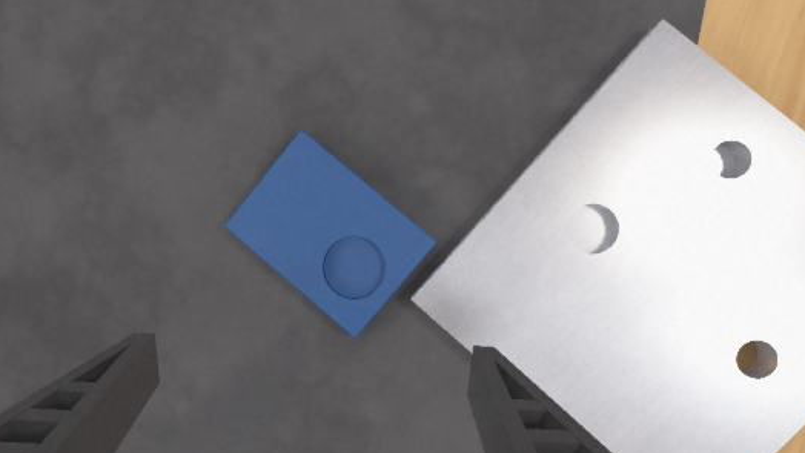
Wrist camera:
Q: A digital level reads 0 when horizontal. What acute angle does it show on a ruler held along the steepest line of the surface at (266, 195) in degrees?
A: 0
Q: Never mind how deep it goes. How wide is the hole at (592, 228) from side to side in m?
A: 0.019
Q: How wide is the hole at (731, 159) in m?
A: 0.014
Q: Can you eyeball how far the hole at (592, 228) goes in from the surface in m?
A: 0.006
